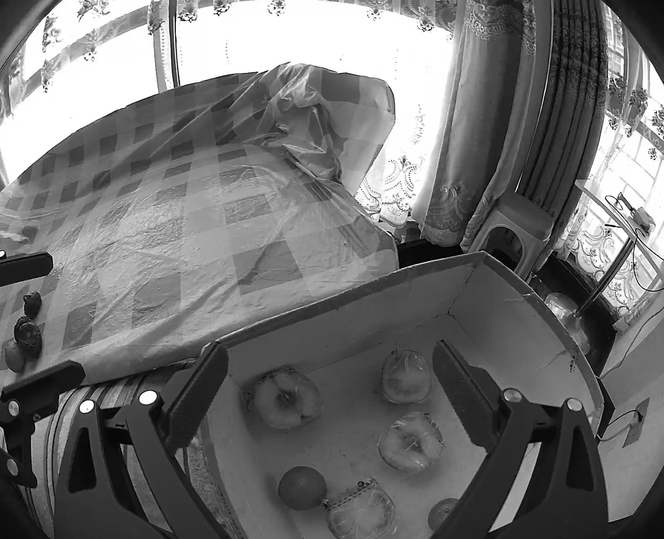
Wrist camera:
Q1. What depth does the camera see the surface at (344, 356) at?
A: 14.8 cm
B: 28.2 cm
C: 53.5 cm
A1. B

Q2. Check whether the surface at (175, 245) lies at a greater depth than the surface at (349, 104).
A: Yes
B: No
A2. B

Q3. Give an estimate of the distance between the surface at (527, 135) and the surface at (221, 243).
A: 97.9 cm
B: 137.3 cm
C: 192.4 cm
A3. B

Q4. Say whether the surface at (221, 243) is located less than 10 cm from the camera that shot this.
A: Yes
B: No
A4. B

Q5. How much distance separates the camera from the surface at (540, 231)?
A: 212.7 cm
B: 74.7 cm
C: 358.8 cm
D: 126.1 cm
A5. B

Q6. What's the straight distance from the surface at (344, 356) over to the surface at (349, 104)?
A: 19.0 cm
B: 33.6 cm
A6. B

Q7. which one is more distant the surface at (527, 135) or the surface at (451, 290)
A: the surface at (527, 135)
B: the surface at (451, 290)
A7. A

